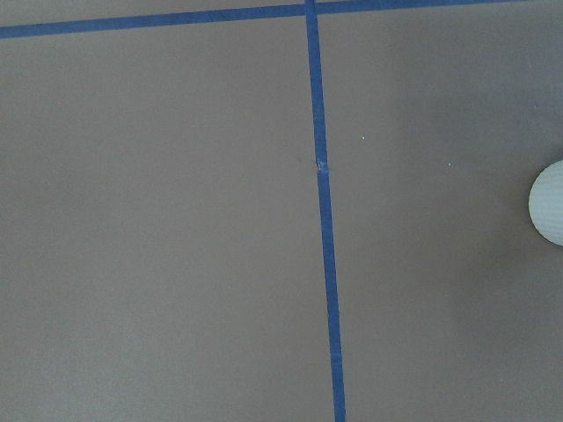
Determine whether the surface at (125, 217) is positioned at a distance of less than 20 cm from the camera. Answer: no
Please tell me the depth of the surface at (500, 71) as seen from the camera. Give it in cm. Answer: 35.6 cm
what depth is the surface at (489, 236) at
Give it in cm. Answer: 36.2 cm
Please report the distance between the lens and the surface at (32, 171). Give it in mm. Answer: 354 mm
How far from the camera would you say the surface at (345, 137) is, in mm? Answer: 357 mm
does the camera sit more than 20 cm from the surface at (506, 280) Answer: yes
